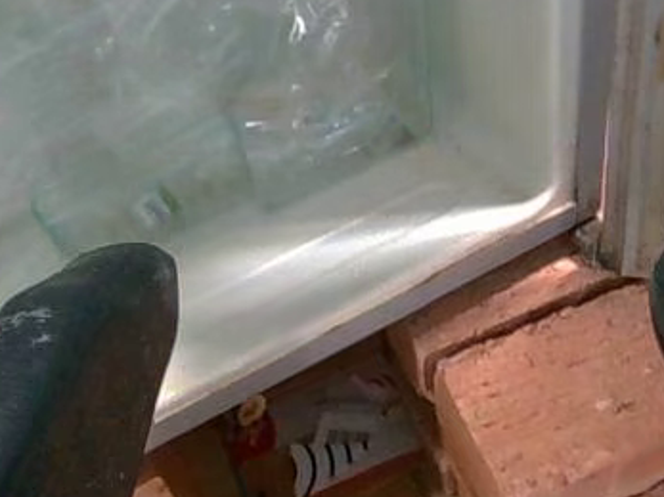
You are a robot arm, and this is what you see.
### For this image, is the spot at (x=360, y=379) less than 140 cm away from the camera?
yes

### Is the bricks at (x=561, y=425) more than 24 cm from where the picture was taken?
yes

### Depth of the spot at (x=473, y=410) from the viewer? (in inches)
roughly 15.9 in

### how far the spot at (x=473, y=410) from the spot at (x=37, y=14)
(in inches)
roughly 10.9 in

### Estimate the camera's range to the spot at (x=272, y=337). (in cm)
roughly 39.8 cm

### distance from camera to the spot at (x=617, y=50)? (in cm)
roughly 32.7 cm

